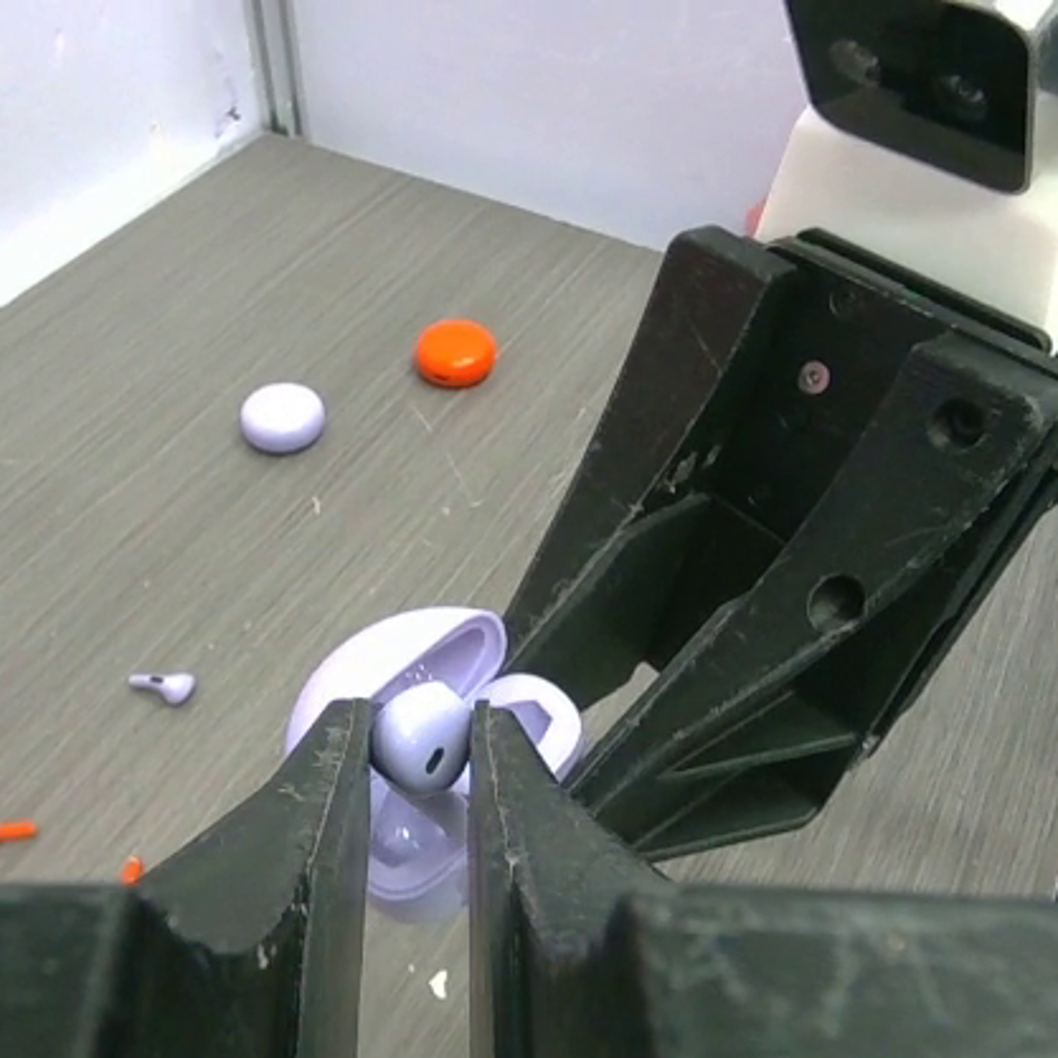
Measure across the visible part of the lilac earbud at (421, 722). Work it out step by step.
Physical size ≈ 1.6 cm
Edges: (421, 683), (421, 795)
Size in pixels = 795 − 683 = 112 px
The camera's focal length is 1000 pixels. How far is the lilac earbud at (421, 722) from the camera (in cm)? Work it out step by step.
Depth = focal length × physical size ÷ size in pixels = 1000 × 1.6 ÷ 112 = 14.3 cm
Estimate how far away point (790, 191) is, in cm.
18.2
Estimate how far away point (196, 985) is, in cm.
4.5
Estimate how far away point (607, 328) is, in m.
0.647
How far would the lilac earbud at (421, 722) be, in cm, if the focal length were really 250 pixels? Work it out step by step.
Depth = focal length × physical size ÷ size in pixels = 250 × 1.6 ÷ 112 = 3.6 cm
